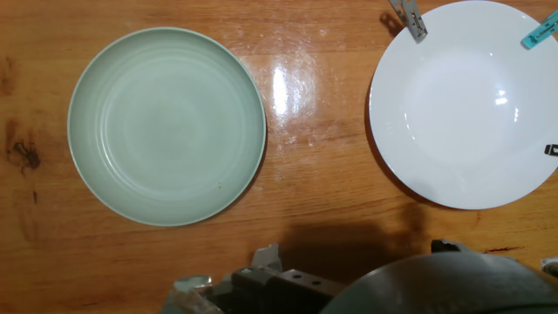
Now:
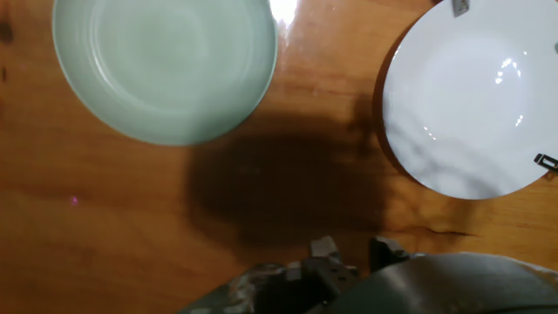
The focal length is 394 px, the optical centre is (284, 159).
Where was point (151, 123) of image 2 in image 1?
[169, 207]
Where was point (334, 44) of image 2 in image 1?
[319, 97]
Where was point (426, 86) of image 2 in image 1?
[415, 111]
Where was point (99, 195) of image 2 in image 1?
[133, 292]
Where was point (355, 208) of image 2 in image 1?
[384, 246]
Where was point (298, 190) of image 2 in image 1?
[323, 241]
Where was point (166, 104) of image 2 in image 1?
[180, 187]
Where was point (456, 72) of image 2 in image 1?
[439, 92]
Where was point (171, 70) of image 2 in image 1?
[179, 155]
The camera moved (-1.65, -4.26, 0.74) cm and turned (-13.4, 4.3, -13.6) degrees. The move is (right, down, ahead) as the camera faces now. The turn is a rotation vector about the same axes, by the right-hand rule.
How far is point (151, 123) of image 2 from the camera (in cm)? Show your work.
Match in image 1: (169, 207)
Lens distortion: small
With the camera's turn undone = (169, 207) rotated by (13.4, -4.3, 13.6) degrees = (138, 82)
Disparity in y = 82 - 123 = -41 px
Pixels from centre = 82 - 159 = -77 px
Depth = (focal length × move down - pixels from centre × move ahead) / disparity = (394 × (-4.26) - (-77) × 0.74) / (-41) = (-1678.44 - (-56.98)) / (-41) = -1621.46 / (-41) = 39.5 cm
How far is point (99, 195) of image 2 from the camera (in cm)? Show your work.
Match in image 1: (133, 292)
Lens distortion: small
With the camera's turn undone = (133, 292) rotated by (13.4, -4.3, 13.6) degrees = (88, 157)
Disparity in y = 157 - 195 = -38 px
Pixels from centre = 157 - 159 = -2 px
Depth = (focal length × move down - pixels from centre × move ahead) / disparity = (394 × (-4.26) - (-2) × 0.74) / (-38) = (-1678.44 - (-1.48)) / (-38) = -1676.96 / (-38) = 44.1 cm
